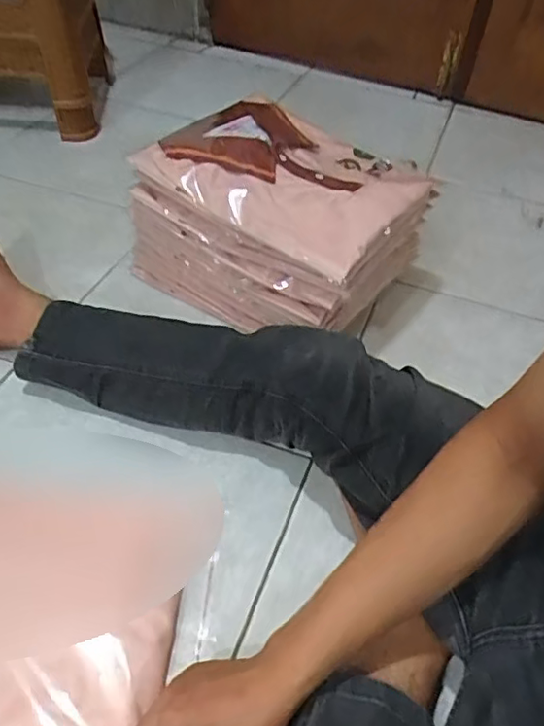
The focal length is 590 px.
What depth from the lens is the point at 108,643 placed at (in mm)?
507

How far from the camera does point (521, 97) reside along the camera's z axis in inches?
58.12

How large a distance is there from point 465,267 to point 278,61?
909mm

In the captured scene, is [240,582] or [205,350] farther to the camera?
[205,350]

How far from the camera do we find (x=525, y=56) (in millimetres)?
1429

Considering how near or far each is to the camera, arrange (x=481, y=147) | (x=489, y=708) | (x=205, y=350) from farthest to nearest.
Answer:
(x=481, y=147), (x=205, y=350), (x=489, y=708)

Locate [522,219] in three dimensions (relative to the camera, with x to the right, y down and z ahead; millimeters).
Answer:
(491, -281, 1163)

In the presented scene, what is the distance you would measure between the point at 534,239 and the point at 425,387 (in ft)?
2.204

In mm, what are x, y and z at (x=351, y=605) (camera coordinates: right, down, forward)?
(58, 179, 423)

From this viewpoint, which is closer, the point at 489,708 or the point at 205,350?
the point at 489,708

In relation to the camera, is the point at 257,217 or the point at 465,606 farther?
the point at 257,217

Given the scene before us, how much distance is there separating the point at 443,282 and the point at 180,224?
43.8 centimetres

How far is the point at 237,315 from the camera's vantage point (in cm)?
83.5

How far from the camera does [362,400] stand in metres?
0.570

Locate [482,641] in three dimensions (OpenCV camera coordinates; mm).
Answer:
(154, 204, 416)

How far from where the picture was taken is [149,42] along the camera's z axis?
1820 mm

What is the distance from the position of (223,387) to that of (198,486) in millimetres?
115

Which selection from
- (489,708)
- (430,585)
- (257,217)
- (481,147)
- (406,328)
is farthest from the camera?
(481,147)

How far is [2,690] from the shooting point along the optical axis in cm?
47.1

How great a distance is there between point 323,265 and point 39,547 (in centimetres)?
42.6

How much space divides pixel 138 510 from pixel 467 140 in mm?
1219

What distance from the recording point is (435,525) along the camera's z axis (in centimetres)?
41.7

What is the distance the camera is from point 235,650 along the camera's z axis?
52.1cm
